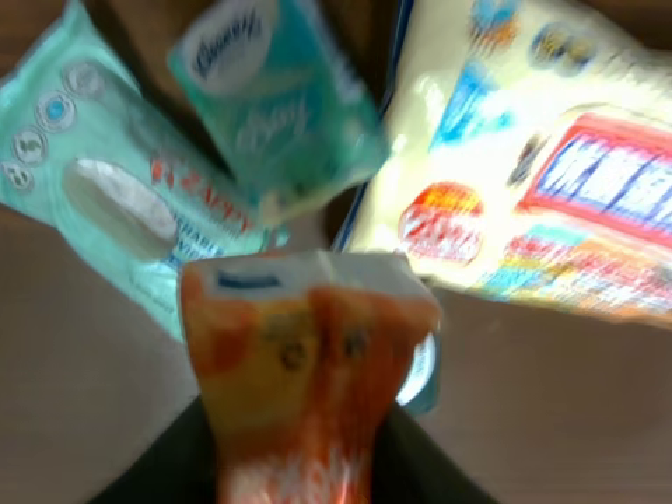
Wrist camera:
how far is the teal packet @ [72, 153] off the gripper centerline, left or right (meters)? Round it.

Around 0.07 m to the left.

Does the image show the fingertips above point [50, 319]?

No.

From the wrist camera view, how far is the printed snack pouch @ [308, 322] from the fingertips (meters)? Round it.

approx 0.03 m

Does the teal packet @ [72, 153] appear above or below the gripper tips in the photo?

The teal packet @ [72, 153] appears above the gripper tips in the photo.

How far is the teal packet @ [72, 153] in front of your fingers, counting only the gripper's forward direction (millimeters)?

Approx. 84 mm.

